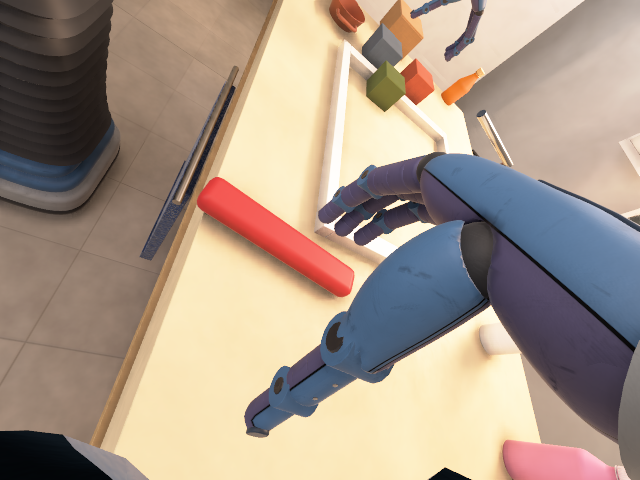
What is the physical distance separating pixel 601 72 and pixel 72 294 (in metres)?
3.03

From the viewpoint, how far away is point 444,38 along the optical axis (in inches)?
82.09

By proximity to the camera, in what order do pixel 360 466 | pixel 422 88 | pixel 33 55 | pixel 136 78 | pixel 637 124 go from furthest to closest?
pixel 637 124
pixel 136 78
pixel 422 88
pixel 33 55
pixel 360 466

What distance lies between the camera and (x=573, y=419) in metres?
1.36

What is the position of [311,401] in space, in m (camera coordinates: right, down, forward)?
(-0.003, 0.065, 0.117)

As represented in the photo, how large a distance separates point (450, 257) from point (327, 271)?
0.39 m

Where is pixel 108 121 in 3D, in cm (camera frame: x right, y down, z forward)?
(-73.0, -40.9, 101.0)

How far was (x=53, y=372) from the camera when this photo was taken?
0.90 meters

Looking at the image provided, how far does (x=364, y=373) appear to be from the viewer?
10.3 centimetres

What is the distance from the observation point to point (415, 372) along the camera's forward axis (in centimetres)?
55.4

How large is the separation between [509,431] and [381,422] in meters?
0.42

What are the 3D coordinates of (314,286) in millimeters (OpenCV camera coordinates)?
(-9, 77, 482)

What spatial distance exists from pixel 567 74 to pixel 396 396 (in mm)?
2623

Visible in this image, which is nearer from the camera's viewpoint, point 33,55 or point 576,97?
point 33,55

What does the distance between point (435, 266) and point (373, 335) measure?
1.19 inches

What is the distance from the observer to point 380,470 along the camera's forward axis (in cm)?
43.3

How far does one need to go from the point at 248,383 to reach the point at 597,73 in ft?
8.87

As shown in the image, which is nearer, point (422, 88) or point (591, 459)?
point (591, 459)

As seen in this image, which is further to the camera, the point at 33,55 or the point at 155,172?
the point at 155,172

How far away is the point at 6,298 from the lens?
89.4 cm

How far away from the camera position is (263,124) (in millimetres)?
548

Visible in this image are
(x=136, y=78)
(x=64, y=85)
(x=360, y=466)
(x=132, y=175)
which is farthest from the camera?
(x=136, y=78)

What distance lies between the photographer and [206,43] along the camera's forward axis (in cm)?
180.4
